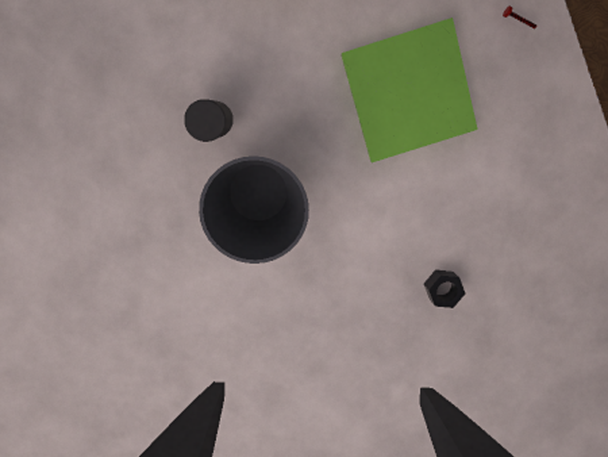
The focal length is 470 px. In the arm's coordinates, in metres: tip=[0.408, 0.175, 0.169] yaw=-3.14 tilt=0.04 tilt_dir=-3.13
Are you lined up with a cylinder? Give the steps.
Cylinder: pixel (208, 119)
Where the gripper would land: (293, 211)
Error right in the image ~ -0.070 m
Error up in the image ~ 0.076 m
Image right, in the arm's axes = (cos(yaw), sin(yaw)) = (cos(-3.14), sin(-3.14)) = (-1.000, -0.002)
Image up, in the arm's axes = (-sin(yaw), cos(yaw)) = (0.002, -1.000)
Move = error right * image right + error up * image up = -0.070 * (-1.000, -0.002) + 0.076 * (0.002, -1.000) = (0.070, -0.076) m
Target = tip + move = (0.408, 0.175) + (0.070, -0.076) = (0.478, 0.099) m
Distance to move = sqrt(0.070**2 + (-0.076)**2) = 0.103 m
Lined up (within 0.02 m)? 0.103 >= 0.02, so no
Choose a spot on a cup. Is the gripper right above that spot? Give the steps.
Cup: pixel (253, 210)
Where the gripper would land: (293, 211)
Error right in the image ~ -0.037 m
Error up in the image ~ -0.009 m
Image right, in the arm's axes = (cos(yaw), sin(yaw)) = (cos(-3.14), sin(-3.14)) = (-1.000, -0.002)
Image up, in the arm's axes = (-sin(yaw), cos(yaw)) = (0.002, -1.000)
Move = error right * image right + error up * image up = -0.037 * (-1.000, -0.002) + (-0.009) * (0.002, -1.000) = (0.037, 0.009) m
Target = tip + move = (0.408, 0.175) + (0.037, 0.009) = (0.445, 0.184) m
Distance to move = sqrt(0.037**2 + 0.009**2) = 0.038 m
Lined up (within 0.02 m)? 0.038 >= 0.02, so no
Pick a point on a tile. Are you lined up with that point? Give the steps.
Tile: pixel (410, 89)
Where the gripper would land: (293, 211)
Error right in the image ~ 0.103 m
Error up in the image ~ 0.106 m
Image right, in the arm's axes = (cos(yaw), sin(yaw)) = (cos(-3.14), sin(-3.14)) = (-1.000, -0.002)
Image up, in the arm's axes = (-sin(yaw), cos(yaw)) = (0.002, -1.000)
Move = error right * image right + error up * image up = 0.103 * (-1.000, -0.002) + 0.106 * (0.002, -1.000) = (-0.103, -0.106) m
Target = tip + move = (0.408, 0.175) + (-0.103, -0.106) = (0.305, 0.069) m
Distance to move = sqrt((-0.103)**2 + (-0.106)**2) = 0.148 m
Lined up (within 0.02 m)? 0.148 >= 0.02, so no
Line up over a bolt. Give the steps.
Bolt: pixel (518, 18)
Where the gripper would land: (293, 211)
Error right in the image ~ 0.195 m
Error up in the image ~ 0.171 m
Image right, in the arm's axes = (cos(yaw), sin(yaw)) = (cos(-3.14), sin(-3.14)) = (-1.000, -0.002)
Image up, in the arm's axes = (-sin(yaw), cos(yaw)) = (0.002, -1.000)
Move = error right * image right + error up * image up = 0.195 * (-1.000, -0.002) + 0.171 * (0.002, -1.000) = (-0.195, -0.171) m
Target = tip + move = (0.408, 0.175) + (-0.195, -0.171) = (0.213, 0.004) m
Distance to move = sqrt((-0.195)**2 + (-0.171)**2) = 0.259 m
Already lined up (within 0.02 m)? 0.259 >= 0.02, so no
